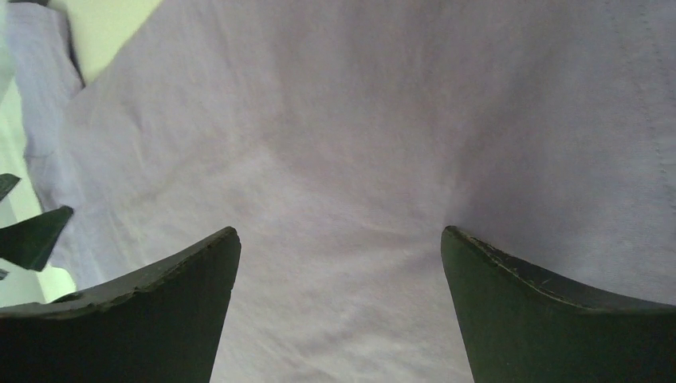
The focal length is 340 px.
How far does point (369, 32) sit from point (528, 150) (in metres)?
0.082

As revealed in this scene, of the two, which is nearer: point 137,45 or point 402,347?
point 402,347

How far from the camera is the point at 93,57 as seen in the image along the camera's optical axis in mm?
306

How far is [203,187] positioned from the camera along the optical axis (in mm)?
248

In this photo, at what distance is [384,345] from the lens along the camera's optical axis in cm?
18.3

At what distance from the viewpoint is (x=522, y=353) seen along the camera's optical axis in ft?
0.266

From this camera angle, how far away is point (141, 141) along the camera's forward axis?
0.940 ft

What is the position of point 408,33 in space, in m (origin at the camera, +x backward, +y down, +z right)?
(-0.141, -0.065, 0.028)

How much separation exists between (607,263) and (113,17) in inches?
14.00

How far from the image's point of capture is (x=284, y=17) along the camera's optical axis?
175 mm

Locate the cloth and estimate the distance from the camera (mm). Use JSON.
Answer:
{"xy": [343, 159], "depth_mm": 173}

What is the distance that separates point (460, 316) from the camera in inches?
4.94

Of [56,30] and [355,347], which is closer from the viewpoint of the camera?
[355,347]

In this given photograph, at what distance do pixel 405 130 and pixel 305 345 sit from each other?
0.500 feet

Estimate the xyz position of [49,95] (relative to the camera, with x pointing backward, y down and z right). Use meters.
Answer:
(-0.384, -0.109, -0.331)

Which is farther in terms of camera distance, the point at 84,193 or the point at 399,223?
the point at 84,193

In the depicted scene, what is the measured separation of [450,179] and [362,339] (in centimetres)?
10.6

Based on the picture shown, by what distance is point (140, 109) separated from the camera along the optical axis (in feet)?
0.907
